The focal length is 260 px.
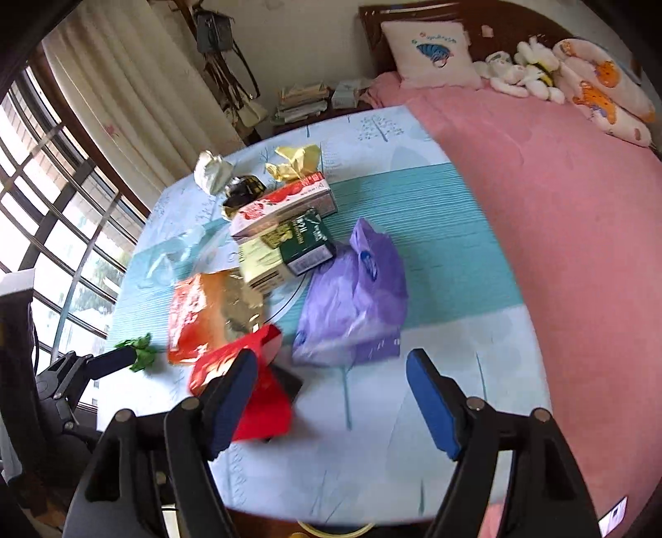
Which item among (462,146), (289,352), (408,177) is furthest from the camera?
(462,146)

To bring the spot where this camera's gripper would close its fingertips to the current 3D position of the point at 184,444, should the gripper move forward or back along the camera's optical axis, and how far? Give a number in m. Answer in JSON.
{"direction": "back", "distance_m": 0.076}

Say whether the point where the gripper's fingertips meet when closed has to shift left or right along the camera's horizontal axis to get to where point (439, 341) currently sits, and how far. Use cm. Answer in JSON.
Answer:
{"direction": "right", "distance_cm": 9.4}

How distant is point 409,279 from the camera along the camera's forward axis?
244 mm

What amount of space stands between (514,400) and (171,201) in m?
0.711

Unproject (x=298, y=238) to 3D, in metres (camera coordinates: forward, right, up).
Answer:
(0.242, -0.032, 0.045)

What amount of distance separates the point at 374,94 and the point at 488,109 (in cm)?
47.7

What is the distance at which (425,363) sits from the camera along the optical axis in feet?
0.334

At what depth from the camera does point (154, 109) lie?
0.470 metres

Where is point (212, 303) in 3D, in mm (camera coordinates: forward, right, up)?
(266, -136, -21)

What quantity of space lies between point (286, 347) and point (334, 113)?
100.2 cm

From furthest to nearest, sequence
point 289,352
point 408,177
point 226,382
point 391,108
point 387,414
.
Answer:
point 391,108 > point 408,177 > point 289,352 > point 387,414 > point 226,382

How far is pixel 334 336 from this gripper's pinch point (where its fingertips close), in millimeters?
52

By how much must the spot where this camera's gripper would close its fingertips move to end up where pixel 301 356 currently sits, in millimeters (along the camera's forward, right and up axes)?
(68, -26, -22)

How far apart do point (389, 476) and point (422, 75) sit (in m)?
1.178

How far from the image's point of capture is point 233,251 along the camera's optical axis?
335 mm

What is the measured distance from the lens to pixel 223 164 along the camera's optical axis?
1.352 ft

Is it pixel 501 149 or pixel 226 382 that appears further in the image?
pixel 501 149

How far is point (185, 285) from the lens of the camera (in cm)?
29.3

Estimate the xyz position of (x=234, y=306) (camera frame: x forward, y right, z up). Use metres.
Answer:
(0.268, -0.109, -0.025)

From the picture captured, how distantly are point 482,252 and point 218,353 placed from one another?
11.39 inches

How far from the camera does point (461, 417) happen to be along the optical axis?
6.8 centimetres

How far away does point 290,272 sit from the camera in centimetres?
24.9

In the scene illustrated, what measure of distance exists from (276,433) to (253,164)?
1.539ft

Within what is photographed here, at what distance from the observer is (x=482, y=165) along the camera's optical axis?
1.533 ft

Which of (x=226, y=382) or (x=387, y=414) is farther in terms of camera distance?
(x=387, y=414)

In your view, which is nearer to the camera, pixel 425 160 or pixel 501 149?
pixel 425 160
